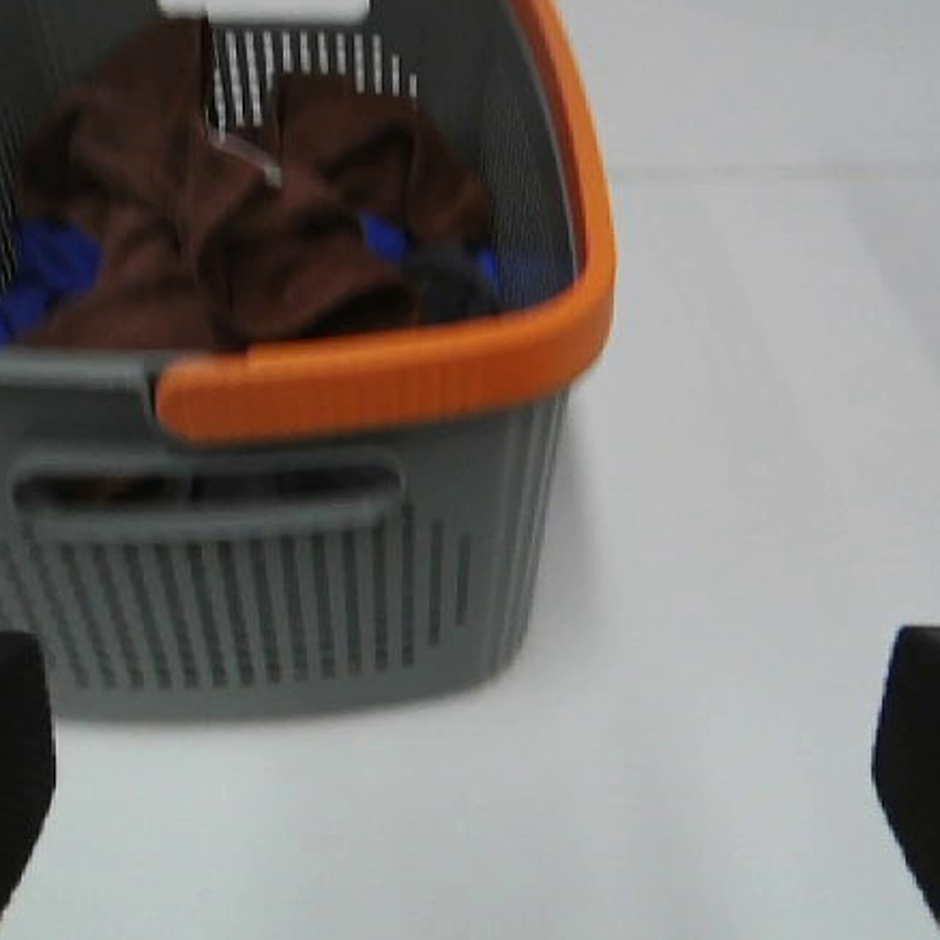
Q1. A person stands in front of the camera, facing it. Which of their hands, right or left, is nearer to the blue cloth at [24, 290]?
A1. Right

Q2. If the towel at [245, 226] gets towed away from the middle of the image, which side goes last, left or right?
A2. Right

Q3. To blur out the part of the grey basket at [299, 582] for privacy, which half of the image can stay sharp, right or left?
A3. Right

